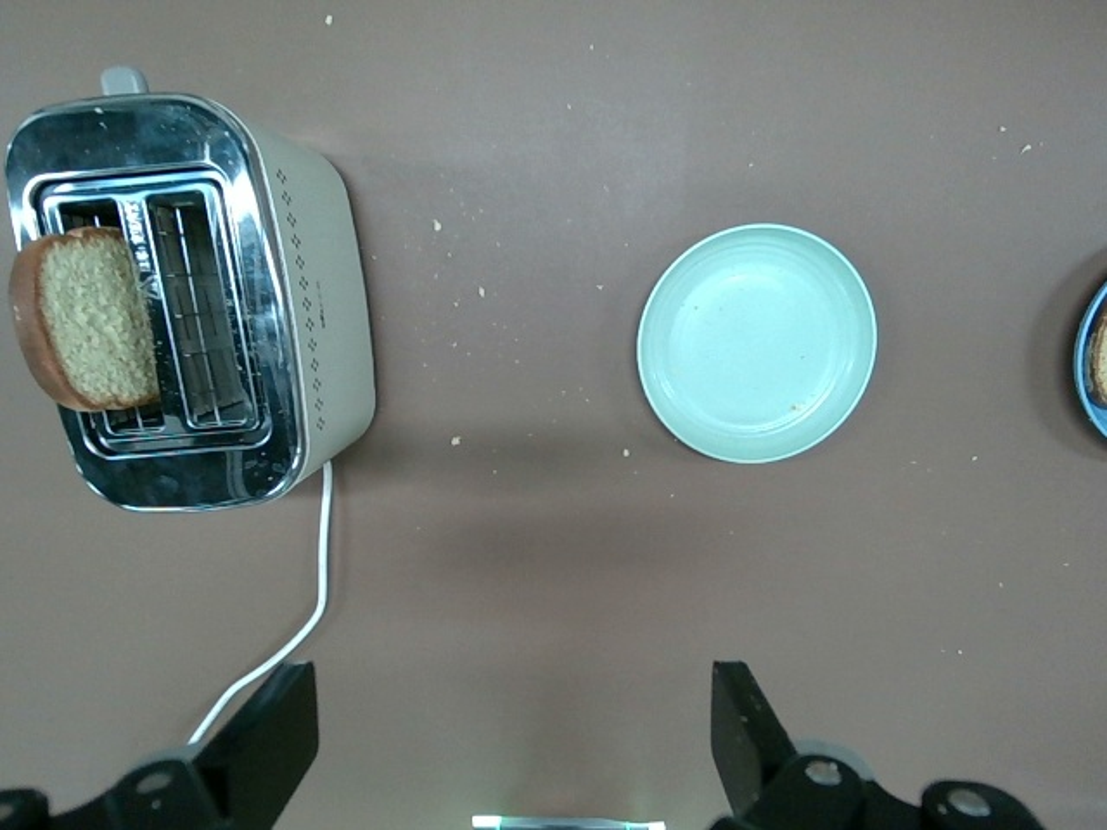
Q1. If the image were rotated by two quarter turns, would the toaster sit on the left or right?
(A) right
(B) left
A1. A

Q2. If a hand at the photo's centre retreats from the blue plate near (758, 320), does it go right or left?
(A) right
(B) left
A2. B

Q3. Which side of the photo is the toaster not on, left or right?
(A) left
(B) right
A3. B

